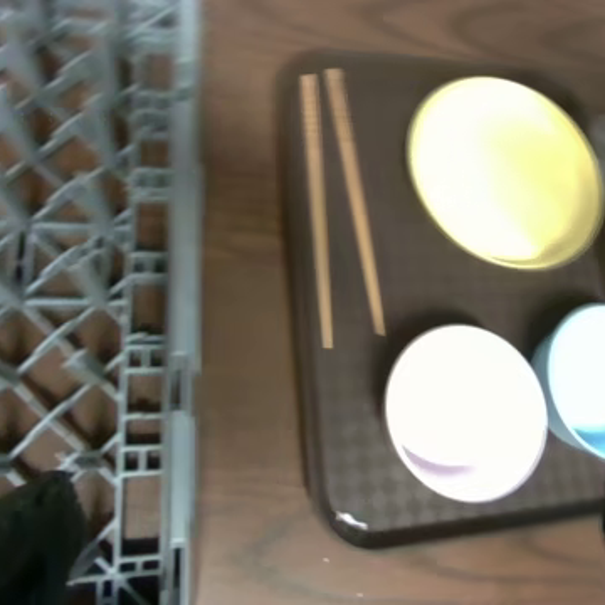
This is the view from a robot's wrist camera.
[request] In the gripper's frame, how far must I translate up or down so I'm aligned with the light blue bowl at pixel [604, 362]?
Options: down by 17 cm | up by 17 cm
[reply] down by 17 cm
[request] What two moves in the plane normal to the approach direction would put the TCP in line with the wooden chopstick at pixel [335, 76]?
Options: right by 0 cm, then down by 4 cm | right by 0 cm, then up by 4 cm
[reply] right by 0 cm, then up by 4 cm
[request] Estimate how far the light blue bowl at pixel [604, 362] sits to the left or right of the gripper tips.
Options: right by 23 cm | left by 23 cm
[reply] right by 23 cm
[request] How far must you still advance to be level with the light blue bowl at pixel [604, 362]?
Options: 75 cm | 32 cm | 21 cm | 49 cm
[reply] 32 cm
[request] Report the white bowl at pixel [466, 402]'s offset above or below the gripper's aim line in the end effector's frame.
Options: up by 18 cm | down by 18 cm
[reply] down by 18 cm
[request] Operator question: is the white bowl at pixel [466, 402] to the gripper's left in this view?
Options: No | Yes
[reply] No
